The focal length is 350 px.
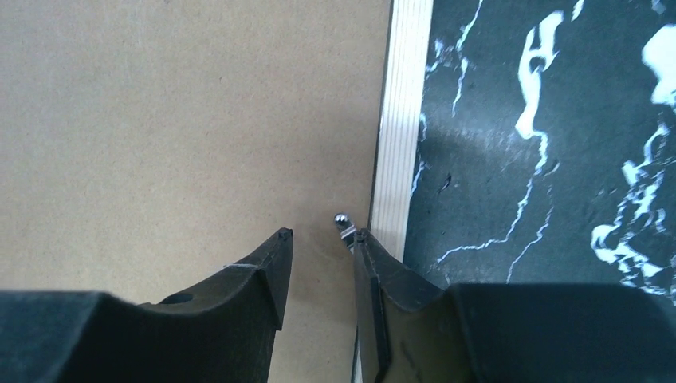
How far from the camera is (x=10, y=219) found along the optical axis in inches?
7.76

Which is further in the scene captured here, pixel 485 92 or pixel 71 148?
pixel 71 148

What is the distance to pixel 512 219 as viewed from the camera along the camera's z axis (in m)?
0.157

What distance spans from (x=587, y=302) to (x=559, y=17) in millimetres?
156

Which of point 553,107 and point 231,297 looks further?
point 553,107

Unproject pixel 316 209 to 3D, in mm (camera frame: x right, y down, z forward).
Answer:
(-10, 7, 166)

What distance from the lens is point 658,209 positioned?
14.5 centimetres

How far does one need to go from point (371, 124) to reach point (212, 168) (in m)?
0.081

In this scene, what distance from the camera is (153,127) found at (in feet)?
0.571

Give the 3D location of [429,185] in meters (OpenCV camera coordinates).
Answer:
(0.042, -0.004, 0.162)

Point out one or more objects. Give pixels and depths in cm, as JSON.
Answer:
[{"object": "board", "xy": [175, 120], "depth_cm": 17.2}]

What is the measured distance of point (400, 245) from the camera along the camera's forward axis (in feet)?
0.519

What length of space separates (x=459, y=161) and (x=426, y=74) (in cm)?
4.2

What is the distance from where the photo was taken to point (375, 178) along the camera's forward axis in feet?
0.521

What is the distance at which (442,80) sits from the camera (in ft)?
0.509

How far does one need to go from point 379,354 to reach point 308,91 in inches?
4.72

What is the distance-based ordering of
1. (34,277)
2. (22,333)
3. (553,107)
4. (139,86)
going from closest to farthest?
(22,333)
(553,107)
(139,86)
(34,277)

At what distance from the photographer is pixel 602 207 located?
5.86 inches
